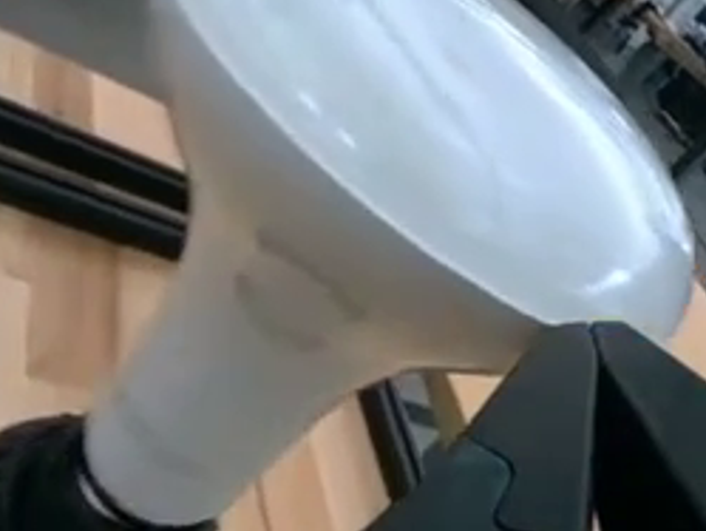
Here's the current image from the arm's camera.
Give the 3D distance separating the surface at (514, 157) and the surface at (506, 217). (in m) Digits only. 0.010
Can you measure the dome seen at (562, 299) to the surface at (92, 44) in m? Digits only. 2.371
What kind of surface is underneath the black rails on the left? The black rails are above a light wooden surface.
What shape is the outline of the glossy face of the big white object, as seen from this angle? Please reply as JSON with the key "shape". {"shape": "oval"}
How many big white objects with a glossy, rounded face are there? Just one
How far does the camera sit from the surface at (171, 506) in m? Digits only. 0.170
